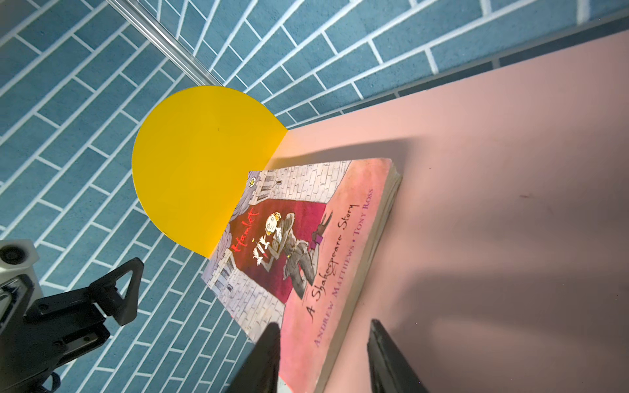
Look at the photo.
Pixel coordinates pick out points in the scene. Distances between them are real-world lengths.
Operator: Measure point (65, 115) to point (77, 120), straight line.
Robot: 1.6 cm.
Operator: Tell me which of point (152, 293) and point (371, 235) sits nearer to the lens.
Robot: Point (371, 235).
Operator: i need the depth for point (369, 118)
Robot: 20.8 cm.
